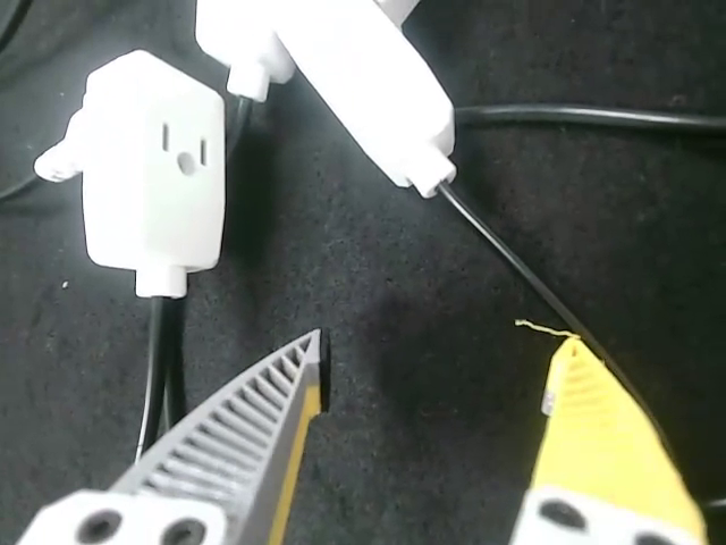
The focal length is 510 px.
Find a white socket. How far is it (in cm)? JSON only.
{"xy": [150, 170], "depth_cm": 11.9}
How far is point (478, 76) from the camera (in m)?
0.133
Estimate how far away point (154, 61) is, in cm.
12.3
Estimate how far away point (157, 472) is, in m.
0.083
